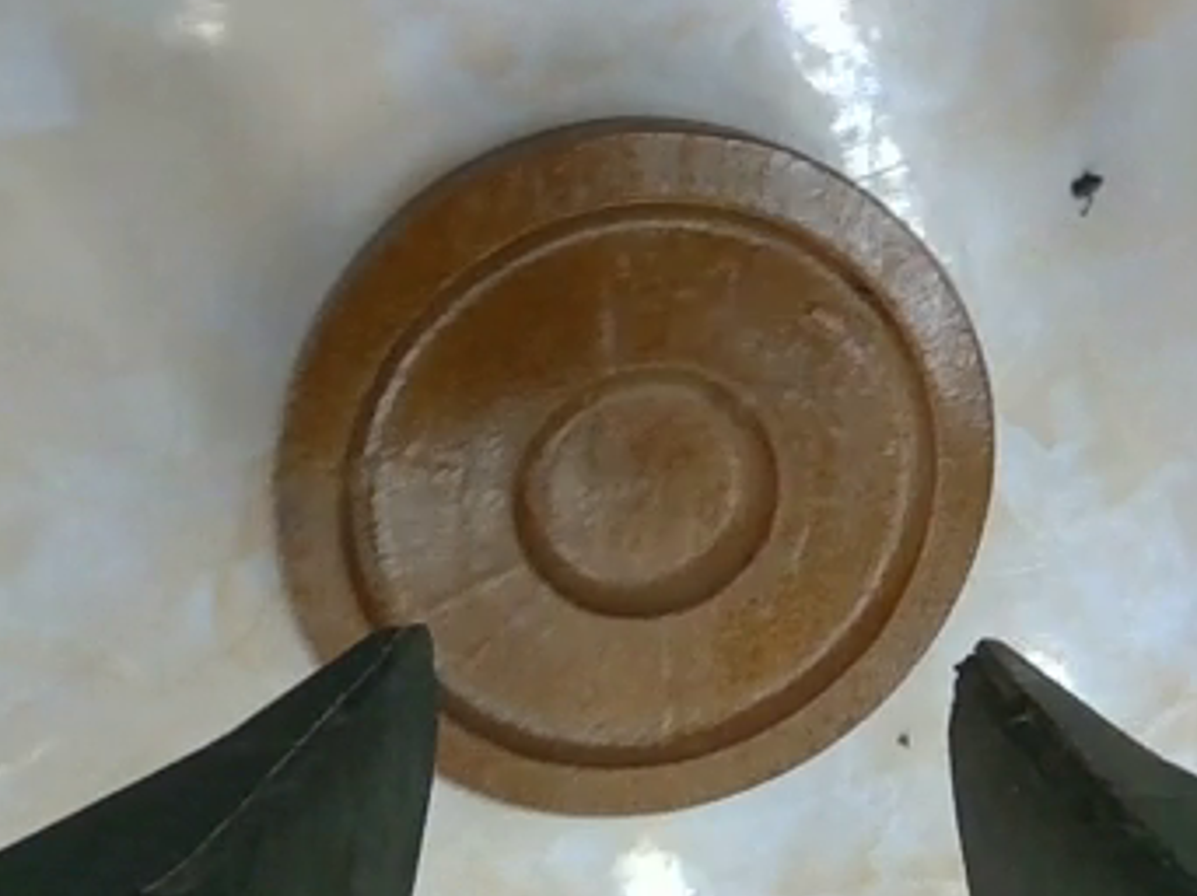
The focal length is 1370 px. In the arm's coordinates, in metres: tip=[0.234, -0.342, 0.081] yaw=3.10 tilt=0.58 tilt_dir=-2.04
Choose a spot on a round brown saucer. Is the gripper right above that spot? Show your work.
Round brown saucer: at (638, 418)
Where the gripper would land: (579, 492)
Offset right in the picture ≈ 0.010 m
Offset up in the picture ≈ 0.011 m
Picture right, in the arm's axes = (cos(yaw), sin(yaw)) = (cos(3.10), sin(3.10)) = (-0.999, 0.042)
Picture up, in the arm's axes = (-sin(yaw), cos(yaw)) = (-0.042, -0.999)
Move = offset right × picture right + offset up × picture up = 0.010 × (-0.999, 0.042) + 0.011 × (-0.042, -0.999) = (-0.010, -0.011) m
Target = tip + move = (0.234, -0.342) + (-0.010, -0.011) = (0.224, -0.353) m
Distance to move = √((-0.010)² + (-0.011)²) = 0.015 m
Lined up (within 0.02 m)? 0.015 < 0.02, so yes
